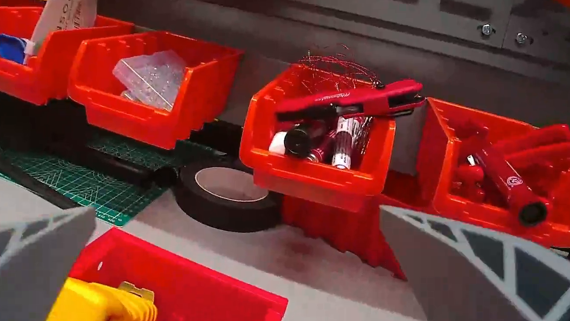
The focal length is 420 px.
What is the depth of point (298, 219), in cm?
42.7
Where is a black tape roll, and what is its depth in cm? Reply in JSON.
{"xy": [216, 193], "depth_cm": 41.8}
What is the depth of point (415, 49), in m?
0.45
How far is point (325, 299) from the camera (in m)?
0.33
